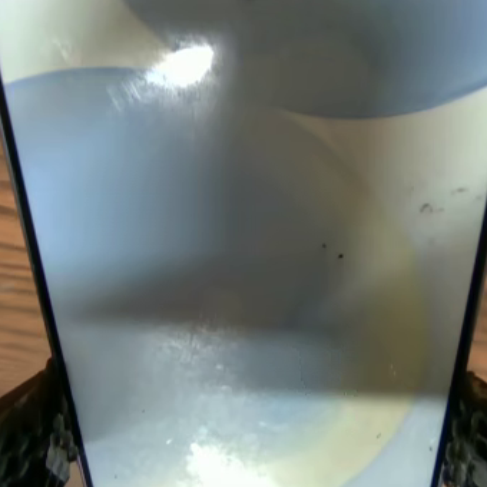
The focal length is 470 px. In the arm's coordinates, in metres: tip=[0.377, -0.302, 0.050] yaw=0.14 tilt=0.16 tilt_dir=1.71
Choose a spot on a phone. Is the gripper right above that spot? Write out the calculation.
Phone: at (258, 119)
Spot straight below the gripper: (262, 397)
Offset right in the image ≈ 0.000 m
Offset up in the image ≈ 0.056 m
Image right, in the arm's axes = (cos(yaw), sin(yaw)) = (cos(0.14), sin(0.14)) = (0.990, 0.140)
Image up, in the arm's axes = (-sin(yaw), cos(yaw)) = (-0.140, 0.990)
Move = offset right × image right + offset up × image up = 0.000 × (0.990, 0.140) + 0.056 × (-0.140, 0.990) = (-0.008, 0.055) m
Target = tip + move = (0.377, -0.302) + (-0.008, 0.055) = (0.369, -0.247) m
Length of the move = √((-0.008)² + 0.055²) = 0.056 m
Lined up (within 0.02 m)? 0.056 ≥ 0.02, so no
